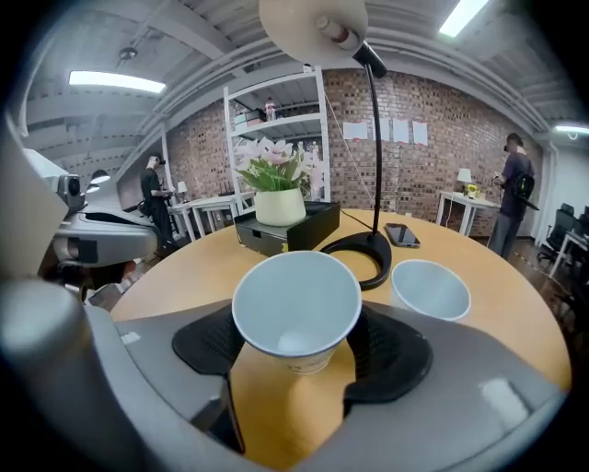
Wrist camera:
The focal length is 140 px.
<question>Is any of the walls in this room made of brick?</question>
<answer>Yes, the wall at the back is brick.</answer>
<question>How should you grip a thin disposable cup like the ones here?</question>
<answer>Gently by the sides, without crushing it.</answer>
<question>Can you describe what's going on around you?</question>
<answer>My gripper is around a pale cup above a round wooden table, where there is also another cup, a phone, a black desk lamp and a pot of pink and white flowers on a dark box. Behind the table is a room with a brick wall, white shelves and smaller tables. A person is standing on each side of the room, and part of another robot arm seems to be at the left.</answer>
<question>closer to camera: the phone @ (403,235) or point (354,182)?</question>
<answer>the phone @ (403,235)</answer>
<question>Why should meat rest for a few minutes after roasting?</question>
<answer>Resting helps the meat hold on to its juices when it is cut.</answer>
